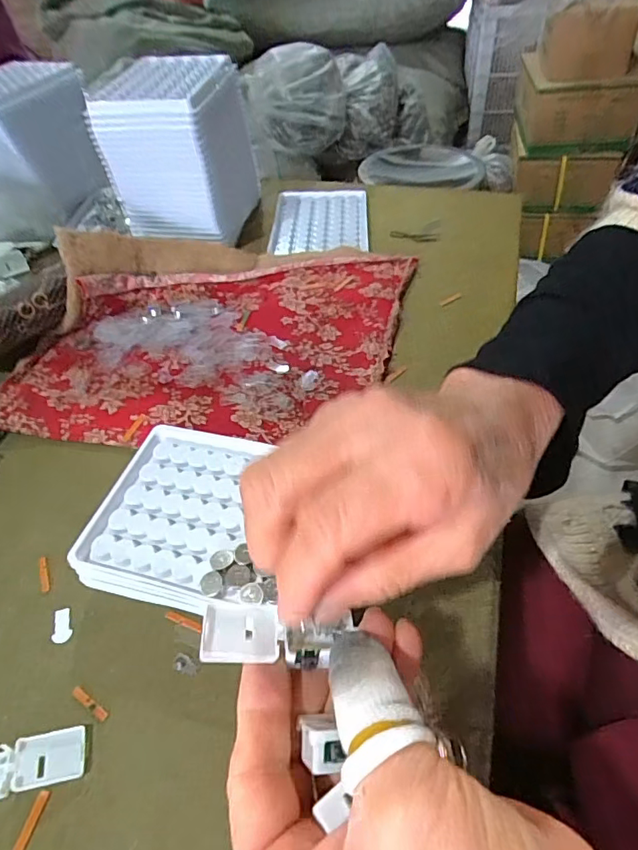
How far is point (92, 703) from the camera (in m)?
0.234
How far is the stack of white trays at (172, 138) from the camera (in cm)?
47.6
